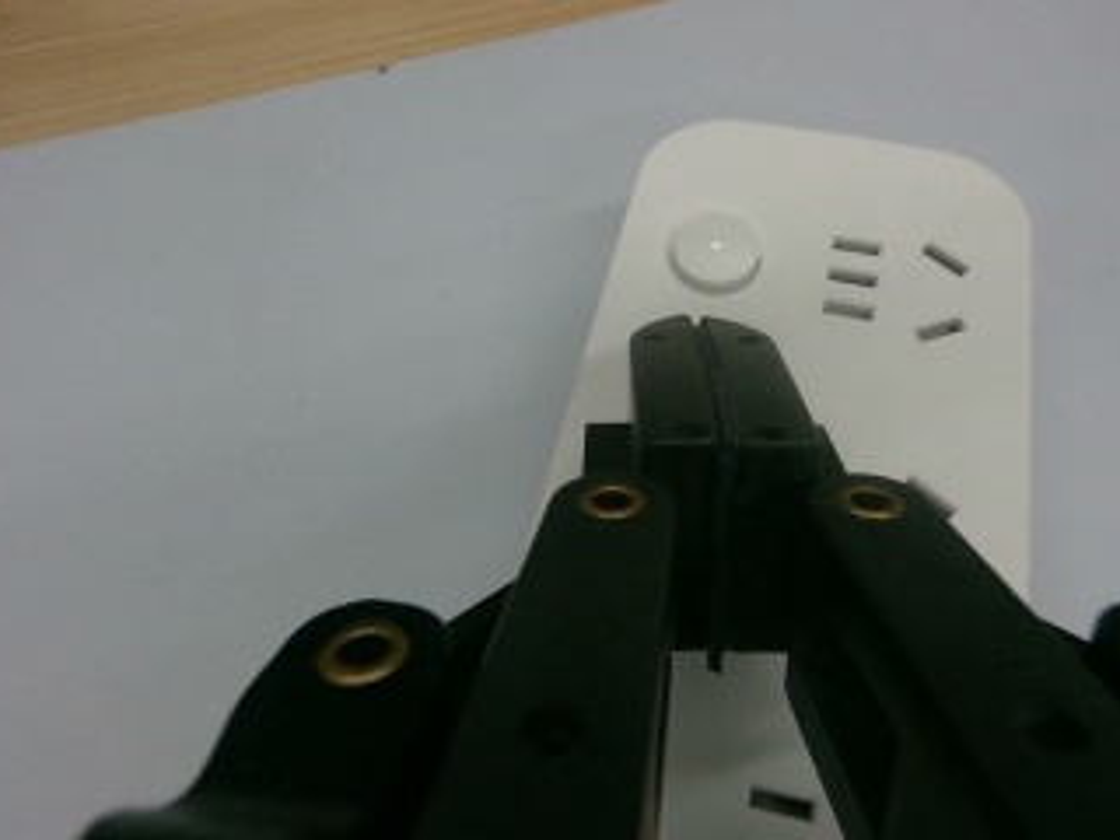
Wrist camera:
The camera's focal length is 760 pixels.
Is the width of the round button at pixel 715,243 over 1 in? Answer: Nope
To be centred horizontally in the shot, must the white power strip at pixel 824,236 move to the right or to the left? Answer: Left
